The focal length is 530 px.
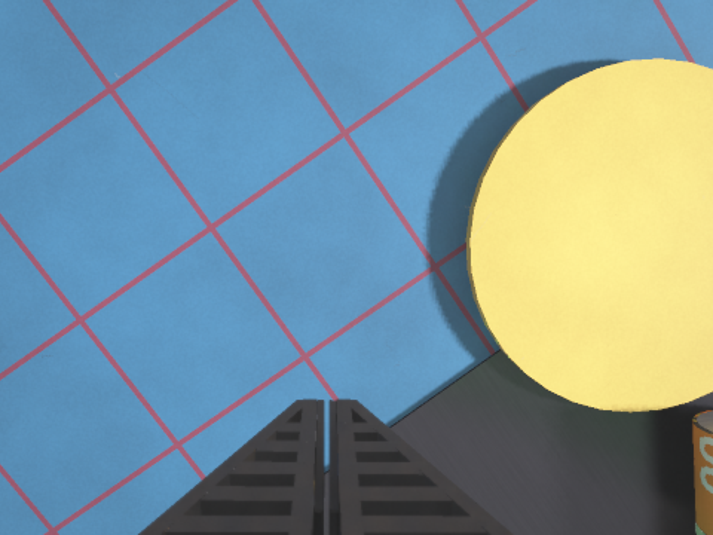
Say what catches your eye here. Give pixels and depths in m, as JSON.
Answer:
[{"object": "coaster", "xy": [639, 235], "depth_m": 0.153}]

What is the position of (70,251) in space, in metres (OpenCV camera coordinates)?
(-0.080, -0.004, 0.144)

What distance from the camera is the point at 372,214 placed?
0.495 feet

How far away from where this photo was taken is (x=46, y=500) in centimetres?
15.2

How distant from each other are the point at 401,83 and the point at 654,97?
0.224 feet

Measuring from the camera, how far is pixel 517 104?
0.496ft

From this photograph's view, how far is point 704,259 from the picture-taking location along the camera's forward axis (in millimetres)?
156

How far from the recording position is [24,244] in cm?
14.3

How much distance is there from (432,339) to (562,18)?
0.314 feet

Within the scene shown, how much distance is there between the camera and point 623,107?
0.488ft

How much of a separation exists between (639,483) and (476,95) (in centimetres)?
12.6

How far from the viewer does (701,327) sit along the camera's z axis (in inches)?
6.23

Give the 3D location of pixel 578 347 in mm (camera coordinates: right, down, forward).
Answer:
(63, 23, 156)

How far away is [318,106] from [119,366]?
9.3cm

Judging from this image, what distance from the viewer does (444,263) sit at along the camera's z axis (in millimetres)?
154
